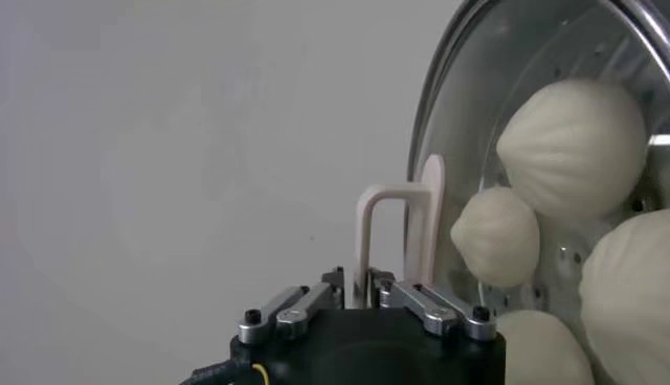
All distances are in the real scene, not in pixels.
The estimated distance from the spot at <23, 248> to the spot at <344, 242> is 48 cm.
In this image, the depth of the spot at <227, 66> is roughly 49 cm.
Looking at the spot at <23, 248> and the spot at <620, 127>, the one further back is the spot at <23, 248>.
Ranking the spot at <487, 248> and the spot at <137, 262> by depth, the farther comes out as the spot at <137, 262>.
